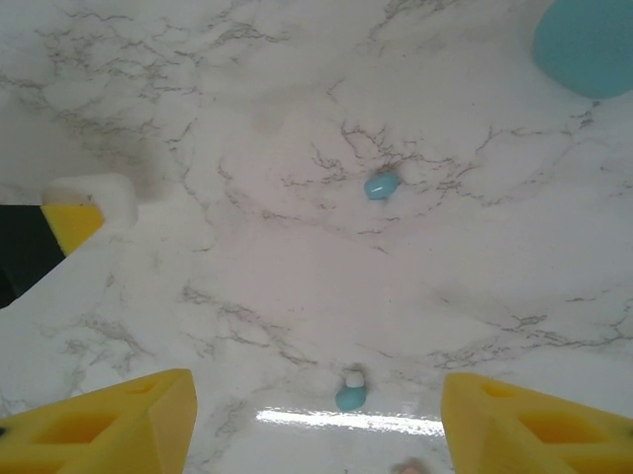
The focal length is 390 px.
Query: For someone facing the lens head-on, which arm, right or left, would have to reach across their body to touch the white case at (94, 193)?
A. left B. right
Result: A
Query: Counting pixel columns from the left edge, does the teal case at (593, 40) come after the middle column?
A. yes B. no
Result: A
